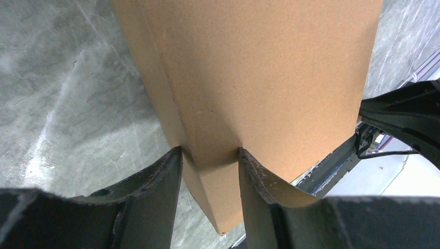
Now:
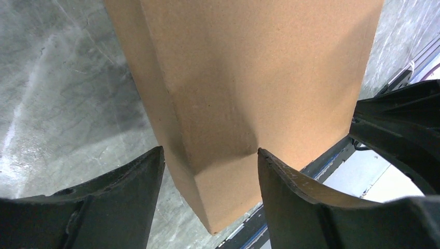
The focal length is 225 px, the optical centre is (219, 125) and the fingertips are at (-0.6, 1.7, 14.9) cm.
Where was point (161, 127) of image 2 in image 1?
[171, 131]
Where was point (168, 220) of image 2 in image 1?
[176, 224]
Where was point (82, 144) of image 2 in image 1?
[102, 148]
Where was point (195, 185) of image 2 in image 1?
[202, 187]
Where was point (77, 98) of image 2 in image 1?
[100, 105]
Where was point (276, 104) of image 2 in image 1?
[277, 107]
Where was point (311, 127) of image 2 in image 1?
[314, 129]
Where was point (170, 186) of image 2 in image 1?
[182, 188]
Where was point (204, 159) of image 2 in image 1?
[209, 161]
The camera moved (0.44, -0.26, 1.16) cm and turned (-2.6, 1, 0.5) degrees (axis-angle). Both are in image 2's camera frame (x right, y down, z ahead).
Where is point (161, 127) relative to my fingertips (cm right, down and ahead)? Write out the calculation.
Same point in image 1: (171, 131)
Lens distortion: small
With the camera's turn undone = (171, 131) rotated by (2.6, -1, -0.5) degrees = (167, 121)
Disparity in x = 167 - 161 = 6 px, too small to triangulate
Estimated depth ≈ 14.1 cm
Right of the camera = (x - centre x) · depth / focal length = (161 - 219) · 14.1 / 225 = -3.6 cm
Down from the camera = (y - centre y) · depth / focal length = (127 - 125) · 14.1 / 225 = 0.1 cm
Offset = (right, down, depth) - fingertips = (-3.6, 0.1, 14.1) - (-0.6, 1.7, 14.9) = (-3.0, -1.6, -0.8) cm
Between the fingers? maybe
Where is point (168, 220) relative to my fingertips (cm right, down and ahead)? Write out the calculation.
Same point in image 1: (176, 224)
Lens distortion: small
With the camera's turn undone = (176, 224) rotated by (2.6, -1, -0.5) degrees = (174, 213)
Disparity in y = 213 - 220 = -7 px, too small to triangulate
Estimated depth ≈ 22.9 cm
Right of the camera = (x - centre x) · depth / focal length = (168 - 219) · 22.9 / 225 = -5.2 cm
Down from the camera = (y - centre y) · depth / focal length = (220 - 125) · 22.9 / 225 = 9.7 cm
Offset = (right, down, depth) - fingertips = (-5.2, 9.7, 22.9) - (-0.6, 1.7, 14.9) = (-4.6, 8.0, 8.0) cm
Between the fingers? no
